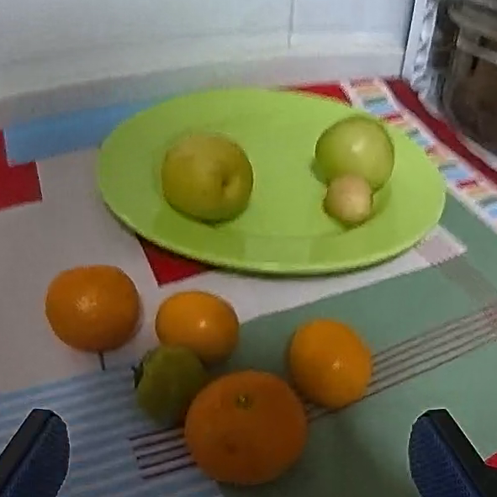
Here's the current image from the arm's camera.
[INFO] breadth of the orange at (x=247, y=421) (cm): 4.2
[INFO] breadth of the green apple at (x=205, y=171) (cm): 4.9
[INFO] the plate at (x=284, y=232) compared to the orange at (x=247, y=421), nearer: orange
